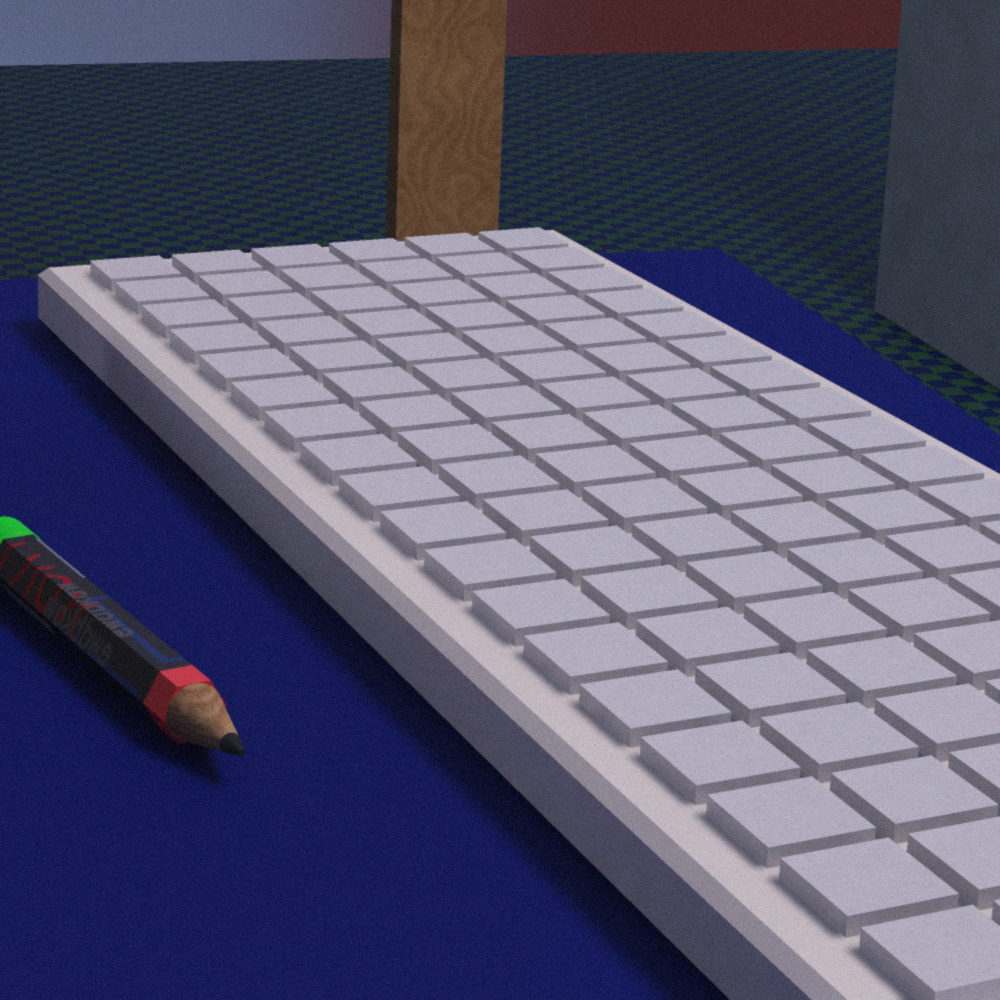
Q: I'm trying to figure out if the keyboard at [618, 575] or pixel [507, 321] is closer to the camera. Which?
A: I'd say the keyboard at [618, 575].
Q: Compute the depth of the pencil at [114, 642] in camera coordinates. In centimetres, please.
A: Approximately 40.9 cm.
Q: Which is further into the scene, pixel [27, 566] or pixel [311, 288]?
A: Pixel [311, 288] is farther.
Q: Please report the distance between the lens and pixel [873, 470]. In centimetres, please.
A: Roughly 48.1 cm.
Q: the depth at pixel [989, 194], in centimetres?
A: I'd estimate 308.2 cm.
